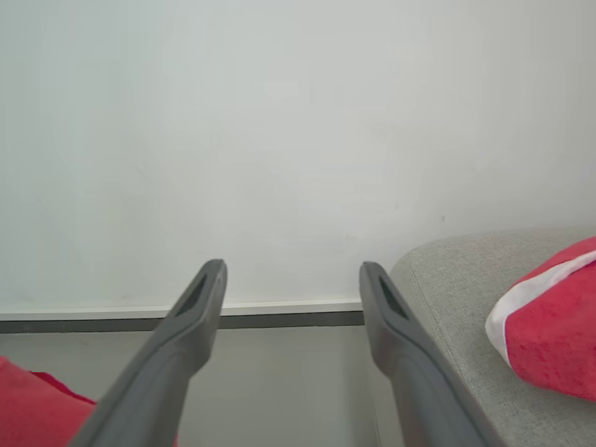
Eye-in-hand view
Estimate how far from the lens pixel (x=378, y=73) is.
55.3 centimetres
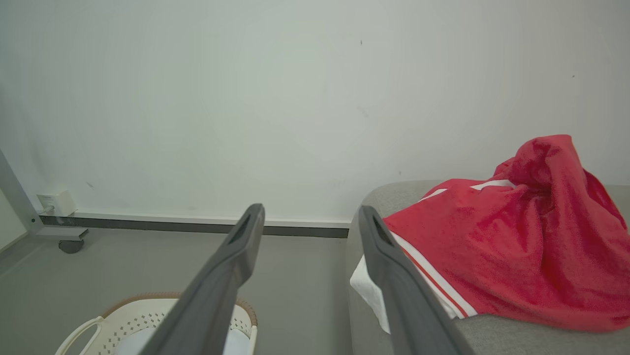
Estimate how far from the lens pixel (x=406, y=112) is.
64.1 centimetres
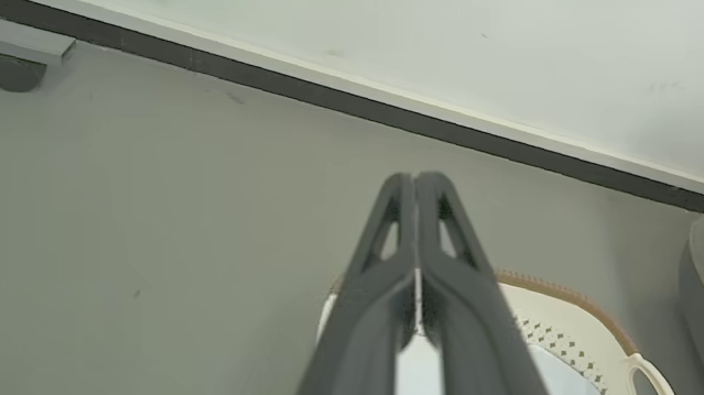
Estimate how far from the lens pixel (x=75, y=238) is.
60.5 centimetres
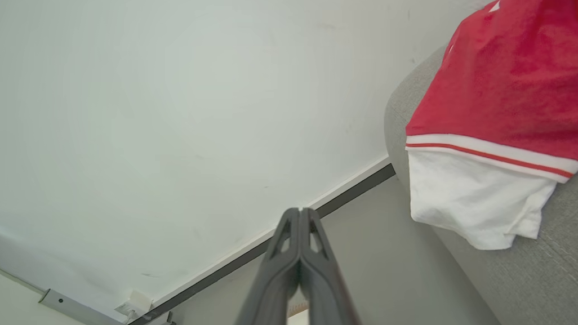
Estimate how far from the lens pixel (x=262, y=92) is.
67.1 centimetres
